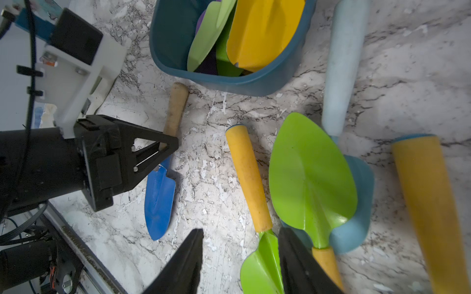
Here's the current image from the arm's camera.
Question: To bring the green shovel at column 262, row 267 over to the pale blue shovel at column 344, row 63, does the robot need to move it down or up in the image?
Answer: Up

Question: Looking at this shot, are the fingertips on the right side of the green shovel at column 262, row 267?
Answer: Nope

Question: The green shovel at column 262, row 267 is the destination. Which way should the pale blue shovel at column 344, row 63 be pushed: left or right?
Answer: Left

